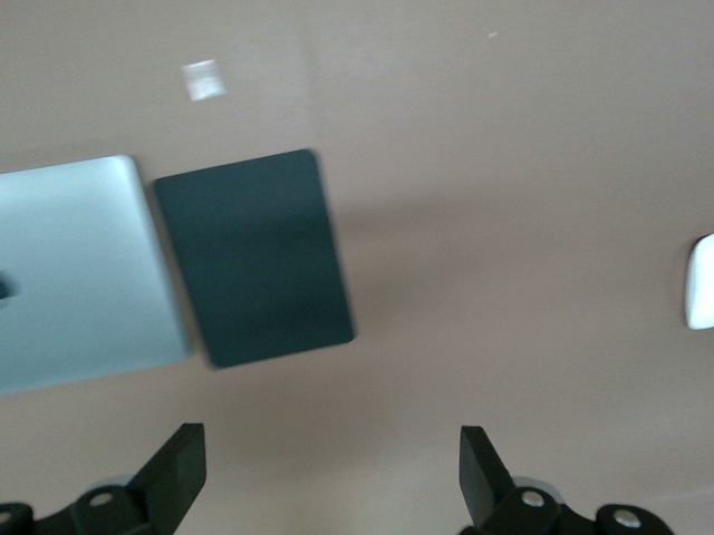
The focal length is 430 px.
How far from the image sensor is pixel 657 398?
1.771 feet

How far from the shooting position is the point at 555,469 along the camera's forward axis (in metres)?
0.562

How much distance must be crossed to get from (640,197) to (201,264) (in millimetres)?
463

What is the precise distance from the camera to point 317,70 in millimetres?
390

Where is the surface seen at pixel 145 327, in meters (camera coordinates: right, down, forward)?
(-0.220, 0.056, 0.440)

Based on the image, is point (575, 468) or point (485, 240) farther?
point (575, 468)

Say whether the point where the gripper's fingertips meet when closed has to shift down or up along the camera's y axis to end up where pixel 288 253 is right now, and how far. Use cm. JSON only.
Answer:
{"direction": "up", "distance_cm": 8.1}

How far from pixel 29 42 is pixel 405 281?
39.8 centimetres

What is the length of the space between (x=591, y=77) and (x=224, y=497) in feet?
2.023

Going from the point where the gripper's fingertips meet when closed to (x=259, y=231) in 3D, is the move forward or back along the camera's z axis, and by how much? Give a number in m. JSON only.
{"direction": "forward", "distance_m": 0.265}

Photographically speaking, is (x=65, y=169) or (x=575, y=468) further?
(x=575, y=468)

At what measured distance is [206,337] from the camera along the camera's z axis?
0.460 m

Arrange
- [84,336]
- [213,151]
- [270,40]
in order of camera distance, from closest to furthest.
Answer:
[270,40] → [213,151] → [84,336]

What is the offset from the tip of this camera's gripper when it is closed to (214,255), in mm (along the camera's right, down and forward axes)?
(-136, -79, 269)

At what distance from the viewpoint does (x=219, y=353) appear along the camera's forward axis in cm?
46.7

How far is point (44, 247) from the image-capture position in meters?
0.406

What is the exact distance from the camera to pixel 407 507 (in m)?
0.559

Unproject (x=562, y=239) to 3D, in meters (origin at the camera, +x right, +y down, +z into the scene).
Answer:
(0.217, -0.036, 0.462)

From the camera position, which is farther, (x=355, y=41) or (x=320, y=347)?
(x=320, y=347)

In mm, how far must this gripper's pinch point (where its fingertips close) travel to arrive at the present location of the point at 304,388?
338

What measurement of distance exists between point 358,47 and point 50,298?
14.99 inches

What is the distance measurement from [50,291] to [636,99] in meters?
0.605

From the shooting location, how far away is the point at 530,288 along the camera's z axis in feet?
1.565

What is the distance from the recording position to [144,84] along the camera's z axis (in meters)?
0.381

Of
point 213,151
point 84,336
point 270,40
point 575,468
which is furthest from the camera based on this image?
point 575,468

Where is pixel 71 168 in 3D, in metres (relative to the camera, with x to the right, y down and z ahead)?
(-0.262, -0.094, 0.389)

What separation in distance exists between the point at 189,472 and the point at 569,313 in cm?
46.0
